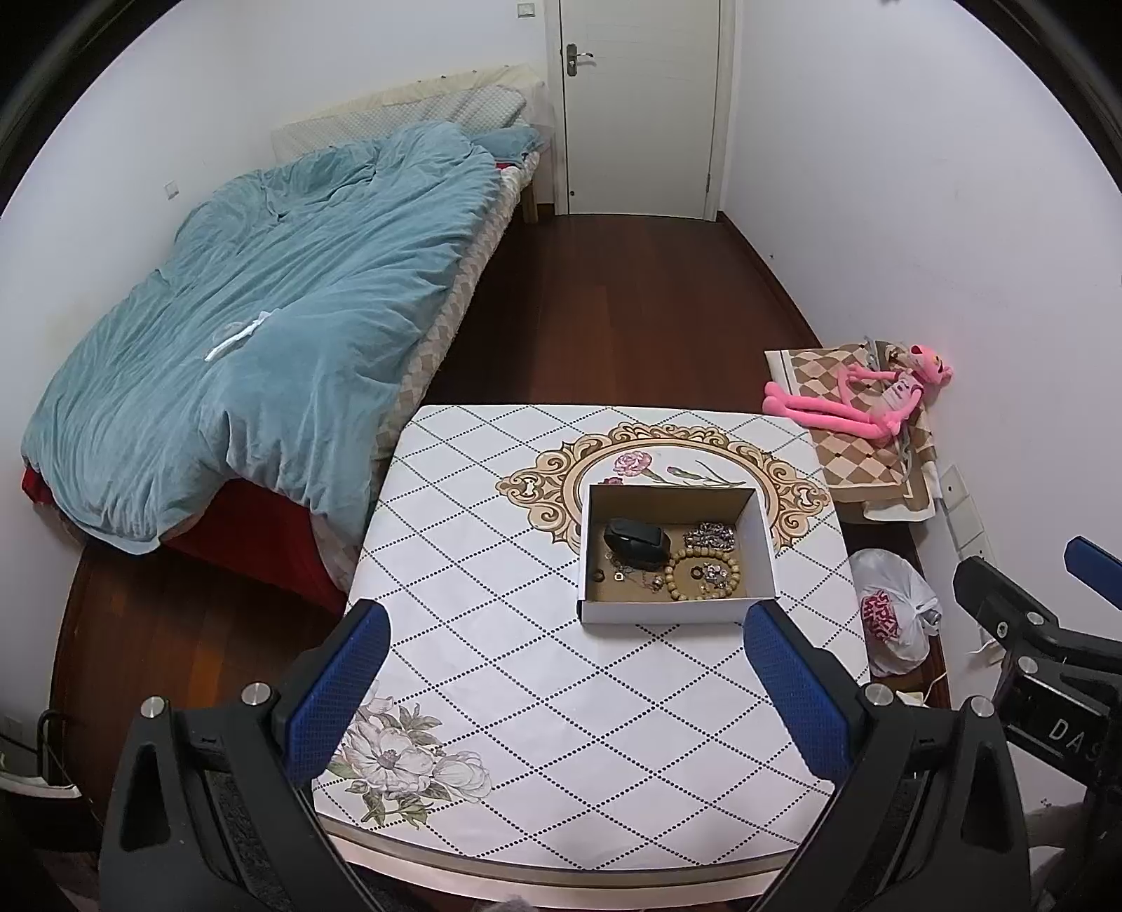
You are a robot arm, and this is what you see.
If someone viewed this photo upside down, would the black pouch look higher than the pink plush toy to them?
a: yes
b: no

a

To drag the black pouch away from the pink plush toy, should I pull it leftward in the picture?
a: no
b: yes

b

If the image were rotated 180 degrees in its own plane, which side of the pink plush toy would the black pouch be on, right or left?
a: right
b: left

a

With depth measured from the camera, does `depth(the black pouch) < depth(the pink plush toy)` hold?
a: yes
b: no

a

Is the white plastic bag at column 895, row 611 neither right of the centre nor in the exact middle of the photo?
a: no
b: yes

a

